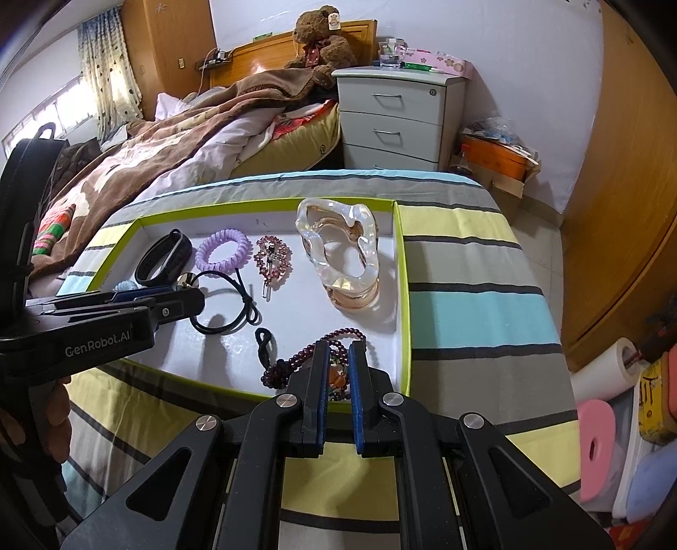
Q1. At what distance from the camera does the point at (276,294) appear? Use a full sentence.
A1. The point at (276,294) lies at roughly 18 cm from the camera.

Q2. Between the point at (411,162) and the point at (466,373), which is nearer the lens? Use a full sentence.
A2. For the point at (466,373) versus the point at (411,162), closer to the camera is the point at (466,373).

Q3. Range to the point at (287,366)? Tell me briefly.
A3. The point at (287,366) is at a depth of 14 cm.

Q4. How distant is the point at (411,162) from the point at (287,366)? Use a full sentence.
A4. The straight-line distance between the point at (287,366) and the point at (411,162) is 89 cm.

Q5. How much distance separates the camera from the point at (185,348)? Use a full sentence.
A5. Seen from the camera, the point at (185,348) lies at a depth of 16 cm.

